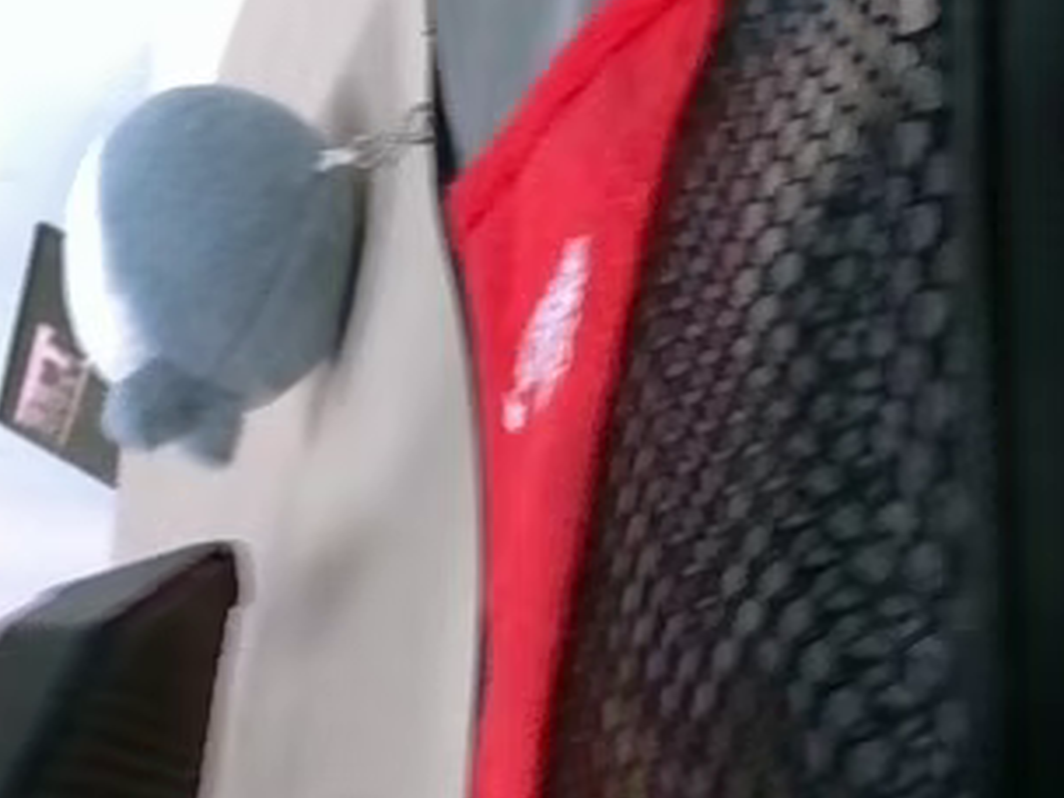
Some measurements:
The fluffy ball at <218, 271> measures 7.1 centimeters across.
